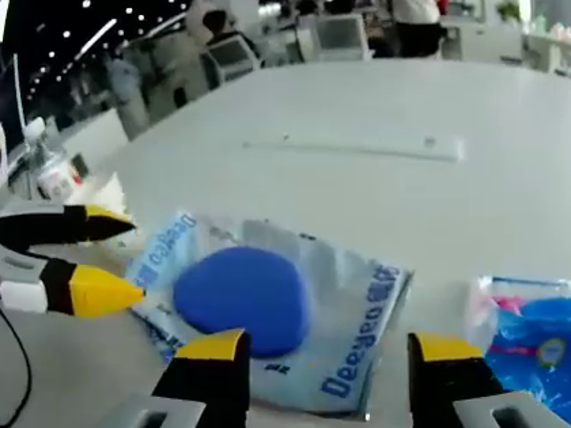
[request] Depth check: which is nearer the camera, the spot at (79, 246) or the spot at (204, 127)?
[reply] spot at (79, 246)
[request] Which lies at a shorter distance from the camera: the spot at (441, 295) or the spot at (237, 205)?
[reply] spot at (441, 295)
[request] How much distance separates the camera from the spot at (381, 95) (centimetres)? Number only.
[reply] 47.4
